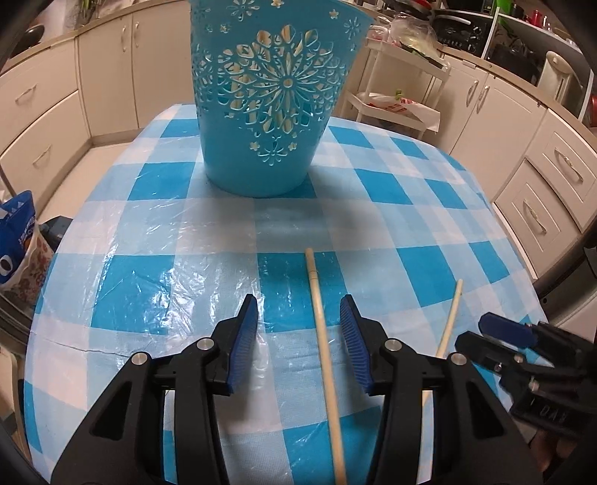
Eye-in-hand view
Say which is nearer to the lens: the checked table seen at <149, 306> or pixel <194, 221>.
the checked table seen at <149, 306>
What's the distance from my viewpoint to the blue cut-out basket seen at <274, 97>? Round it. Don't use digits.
twelve centimetres
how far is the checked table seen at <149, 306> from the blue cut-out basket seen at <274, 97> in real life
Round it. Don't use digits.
fifteen centimetres
